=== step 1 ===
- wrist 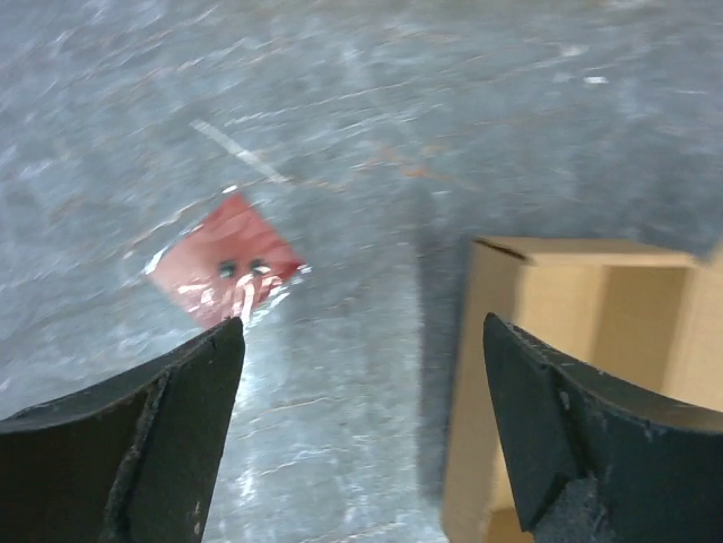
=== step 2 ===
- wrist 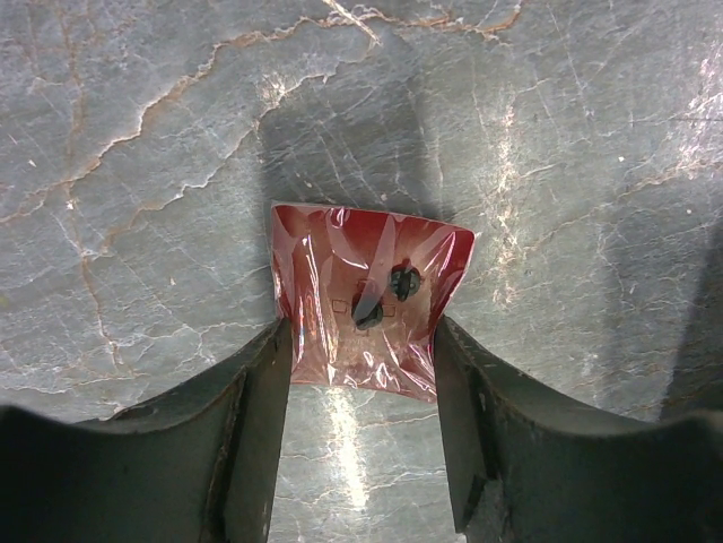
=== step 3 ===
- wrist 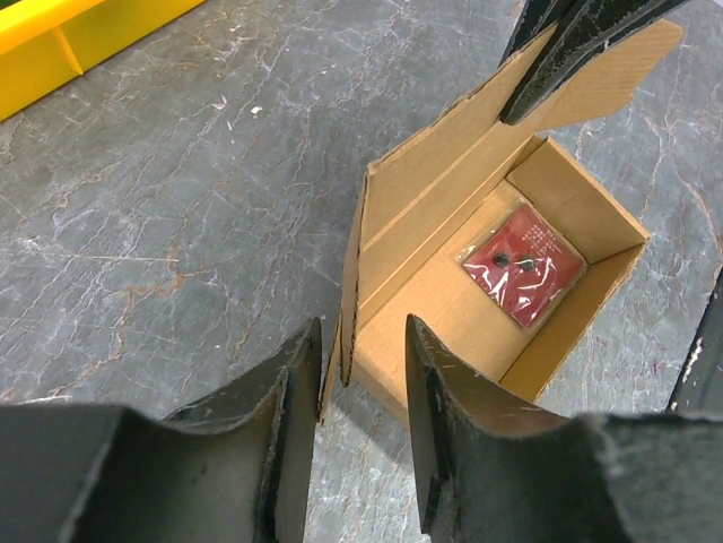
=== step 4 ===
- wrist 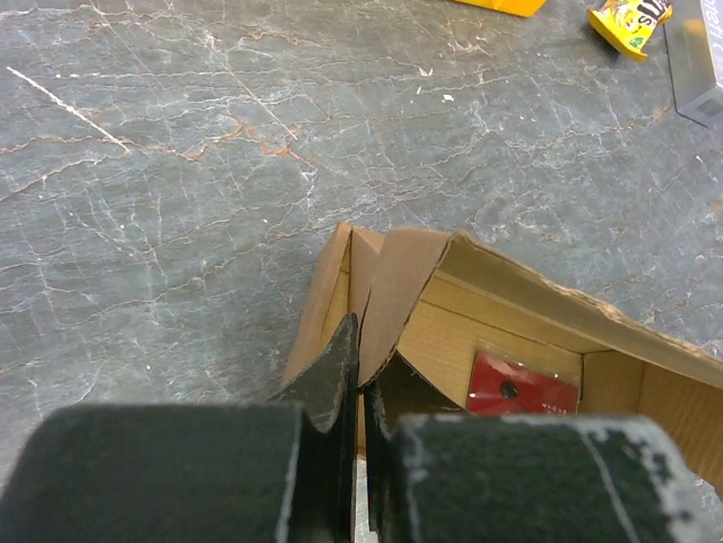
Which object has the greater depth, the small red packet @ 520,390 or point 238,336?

the small red packet @ 520,390

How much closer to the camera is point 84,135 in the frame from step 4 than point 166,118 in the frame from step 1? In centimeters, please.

3.9cm

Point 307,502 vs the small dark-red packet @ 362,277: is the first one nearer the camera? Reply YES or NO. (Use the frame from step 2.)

NO

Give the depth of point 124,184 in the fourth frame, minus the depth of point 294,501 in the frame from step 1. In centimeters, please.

-5.4cm

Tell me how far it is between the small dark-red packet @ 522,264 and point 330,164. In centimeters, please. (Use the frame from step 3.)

14.8cm

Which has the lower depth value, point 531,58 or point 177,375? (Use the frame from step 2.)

point 531,58

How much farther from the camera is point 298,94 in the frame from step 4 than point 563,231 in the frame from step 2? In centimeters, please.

13.6cm

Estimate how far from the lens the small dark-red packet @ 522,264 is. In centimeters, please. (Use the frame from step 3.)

30.0cm

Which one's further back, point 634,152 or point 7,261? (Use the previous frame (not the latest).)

point 634,152

